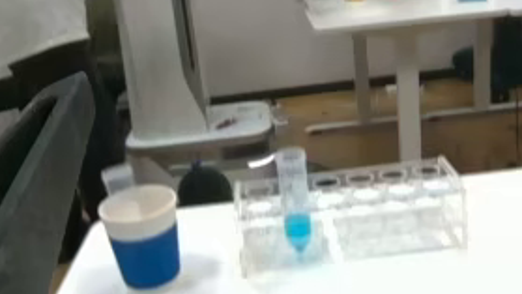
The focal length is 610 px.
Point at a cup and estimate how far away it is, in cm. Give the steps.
Position in the image: (135, 212)
Endpoints: (136, 188), (140, 289)
Span in the image = sqrt((140 - 136)^2 + (289 - 188)^2) = 101 px
Actual span ≈ 10.3 cm
Depth = focal length * actual span / span in the image = 610 * 10.3 / 101 = 62.2 cm
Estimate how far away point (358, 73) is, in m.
2.947
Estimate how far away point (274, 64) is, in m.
3.689
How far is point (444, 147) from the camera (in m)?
2.686
